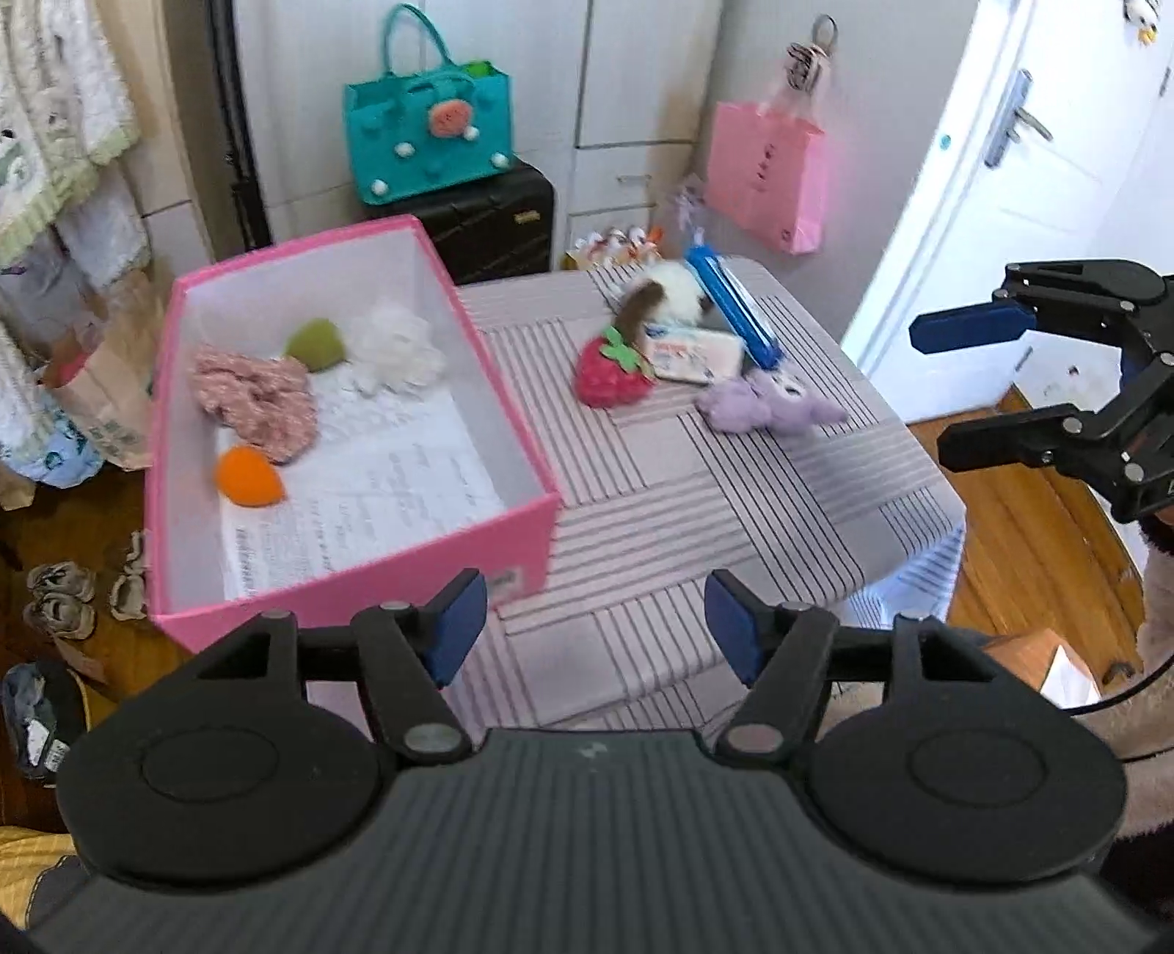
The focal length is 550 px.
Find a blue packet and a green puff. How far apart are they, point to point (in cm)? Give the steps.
Blue packet: at (734, 309), depth ≈ 44.3 cm
Green puff: at (316, 342), depth ≈ 40.1 cm
Difference in the image plane ≈ 34.6 cm
Depth difference = 44.3 - 40.1 = 4.2 cm
Distance = sqrt(difference in the image plane^2 + depth difference^2) = sqrt(34.6^2 + 4.2^2) = 34.9 cm
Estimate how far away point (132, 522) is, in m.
0.941
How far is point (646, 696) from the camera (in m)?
0.300
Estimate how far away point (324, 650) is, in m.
0.088
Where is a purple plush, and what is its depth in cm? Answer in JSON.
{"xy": [764, 408], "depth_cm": 41.4}
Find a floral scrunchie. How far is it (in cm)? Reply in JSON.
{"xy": [257, 404], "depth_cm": 34.0}
